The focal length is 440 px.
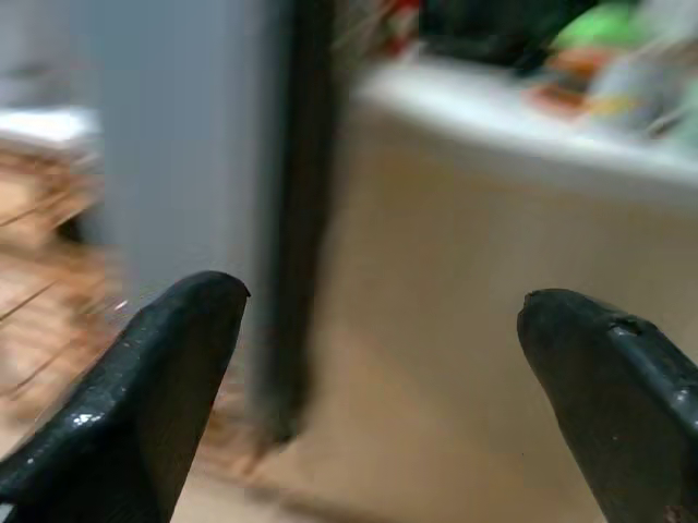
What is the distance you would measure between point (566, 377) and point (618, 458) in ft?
0.054

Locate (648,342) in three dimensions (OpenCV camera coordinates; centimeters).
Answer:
(4.6, 1.3, 6.8)

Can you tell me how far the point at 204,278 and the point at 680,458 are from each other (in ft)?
0.270

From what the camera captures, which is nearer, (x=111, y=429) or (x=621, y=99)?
(x=111, y=429)

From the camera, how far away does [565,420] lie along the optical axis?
83 mm

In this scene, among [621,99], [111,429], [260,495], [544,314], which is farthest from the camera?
[260,495]

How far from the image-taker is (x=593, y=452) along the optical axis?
74 millimetres

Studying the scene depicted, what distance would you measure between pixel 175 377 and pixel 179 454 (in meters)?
0.014

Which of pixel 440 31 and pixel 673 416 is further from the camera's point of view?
pixel 440 31

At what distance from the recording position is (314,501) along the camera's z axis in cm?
82.1

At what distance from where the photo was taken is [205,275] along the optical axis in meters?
0.092

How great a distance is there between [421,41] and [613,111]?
0.514 meters

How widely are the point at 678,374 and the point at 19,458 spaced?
87mm

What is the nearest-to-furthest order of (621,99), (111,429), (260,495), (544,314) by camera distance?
(111,429)
(544,314)
(621,99)
(260,495)

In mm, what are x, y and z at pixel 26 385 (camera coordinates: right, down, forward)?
(-677, 271, 924)

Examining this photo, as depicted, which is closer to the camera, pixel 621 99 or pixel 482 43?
pixel 621 99

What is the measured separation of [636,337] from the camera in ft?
0.227

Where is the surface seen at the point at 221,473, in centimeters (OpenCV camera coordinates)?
(-25.8, 43.8, 88.8)

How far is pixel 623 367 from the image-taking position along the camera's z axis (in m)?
0.068

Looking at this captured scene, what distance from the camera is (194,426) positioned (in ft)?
0.254

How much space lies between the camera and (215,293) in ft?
0.285

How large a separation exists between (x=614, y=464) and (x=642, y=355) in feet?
0.061

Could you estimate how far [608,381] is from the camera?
7.1 cm
